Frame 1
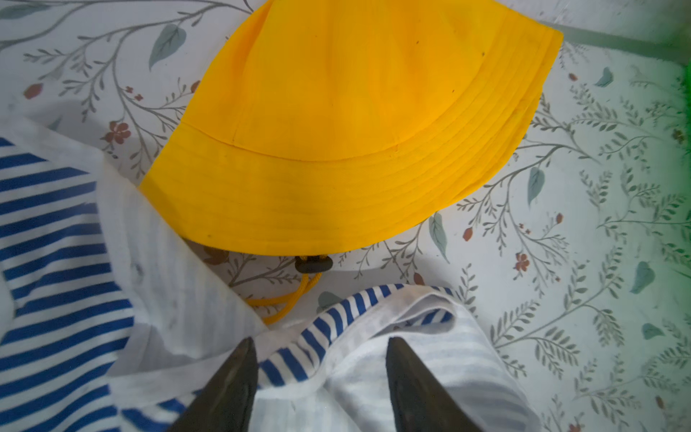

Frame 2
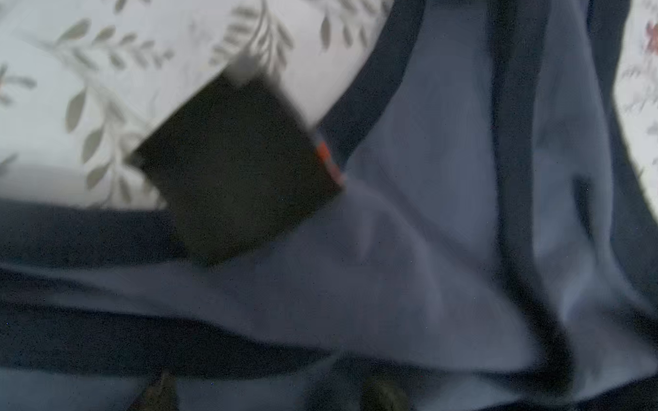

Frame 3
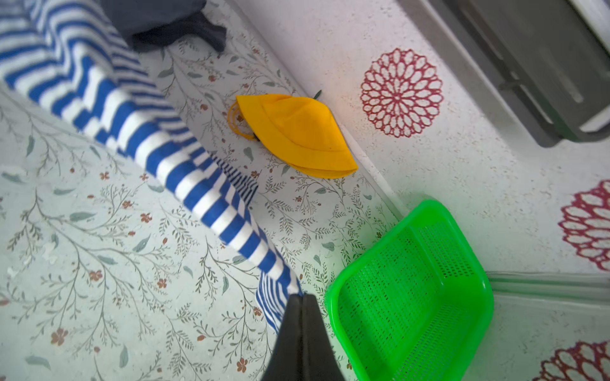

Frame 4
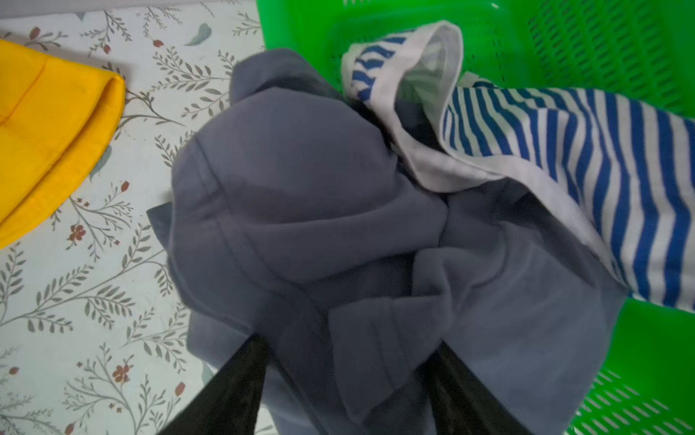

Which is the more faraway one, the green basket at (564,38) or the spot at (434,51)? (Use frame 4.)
the green basket at (564,38)
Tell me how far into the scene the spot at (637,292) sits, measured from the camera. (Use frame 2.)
151 millimetres
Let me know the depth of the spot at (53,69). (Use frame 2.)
76 millimetres
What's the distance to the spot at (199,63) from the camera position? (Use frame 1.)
151 millimetres
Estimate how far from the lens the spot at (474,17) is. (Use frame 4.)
241 millimetres
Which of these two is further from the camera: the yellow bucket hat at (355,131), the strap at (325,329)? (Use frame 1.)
the yellow bucket hat
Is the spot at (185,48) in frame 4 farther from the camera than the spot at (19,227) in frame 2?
yep
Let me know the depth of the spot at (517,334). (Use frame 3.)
413 millimetres
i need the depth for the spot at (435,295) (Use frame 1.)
137 millimetres
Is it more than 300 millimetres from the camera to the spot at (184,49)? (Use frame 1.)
nope
